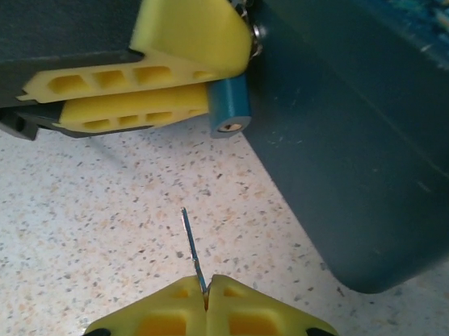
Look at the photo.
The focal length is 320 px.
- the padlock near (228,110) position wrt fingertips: right by 0.6cm, up by 4.8cm and forward by 2.9cm
